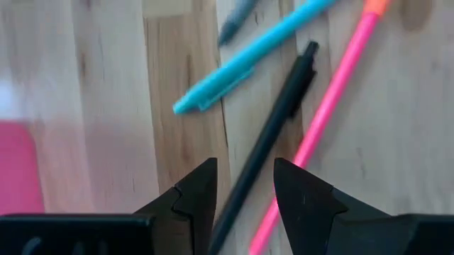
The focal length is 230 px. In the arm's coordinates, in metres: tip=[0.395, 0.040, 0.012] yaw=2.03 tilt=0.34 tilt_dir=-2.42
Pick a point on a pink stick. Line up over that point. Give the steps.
Pink stick: pixel (326, 113)
Going straight down, the gripper lands at: (249, 162)
Error right in the image ≈ 0.042 m
Error up in the image ≈ 0.027 m
Image right, in the arm's axes = (cos(yaw), sin(yaw)) = (cos(2.03), sin(2.03)) = (-0.443, 0.896)
Image up, in the arm's axes = (-sin(yaw), cos(yaw)) = (-0.896, -0.443)
Move = error right * image right + error up * image up = 0.042 * (-0.443, 0.896) + 0.027 * (-0.896, -0.443) = (-0.043, 0.026) m
Target = tip + move = (0.395, 0.040) + (-0.043, 0.026) = (0.352, 0.066) m
Length of the move = sqrt((-0.043)^2 + 0.026^2) = 0.050 m
Lined up before the move (within 0.02 m)? 0.050 >= 0.02, so no
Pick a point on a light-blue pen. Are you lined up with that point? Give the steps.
Light-blue pen: pixel (248, 57)
Going straight down, the gripper lands at: (249, 162)
Error right in the image ≈ 0.000 m
Error up in the image ≈ 0.058 m
Image right, in the arm's axes = (cos(yaw), sin(yaw)) = (cos(2.03), sin(2.03)) = (-0.443, 0.896)
Image up, in the arm's axes = (-sin(yaw), cos(yaw)) = (-0.896, -0.443)
Move = error right * image right + error up * image up = 0.000 * (-0.443, 0.896) + 0.058 * (-0.896, -0.443) = (-0.052, -0.026) m
Target = tip + move = (0.395, 0.040) + (-0.052, -0.026) = (0.343, 0.014) m
Length of the move = sqrt((-0.052)^2 + (-0.026)^2) = 0.058 m
Lined up (within 0.02 m)? 0.058 >= 0.02, so no
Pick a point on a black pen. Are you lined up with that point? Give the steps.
Black pen: pixel (273, 134)
Going straight down, the gripper lands at: (249, 162)
Error right in the image ≈ 0.013 m
Error up in the image ≈ 0.015 m
Image right, in the arm's axes = (cos(yaw), sin(yaw)) = (cos(2.03), sin(2.03)) = (-0.443, 0.896)
Image up, in the arm's axes = (-sin(yaw), cos(yaw)) = (-0.896, -0.443)
Move = error right * image right + error up * image up = 0.013 * (-0.443, 0.896) + 0.015 * (-0.896, -0.443) = (-0.019, 0.005) m
Target = tip + move = (0.395, 0.040) + (-0.019, 0.005) = (0.376, 0.045) m
Length of the move = sqrt((-0.019)^2 + 0.005^2) = 0.01965 m
Lined up (within 0.02 m)? 0.01965 < 0.02, so yes
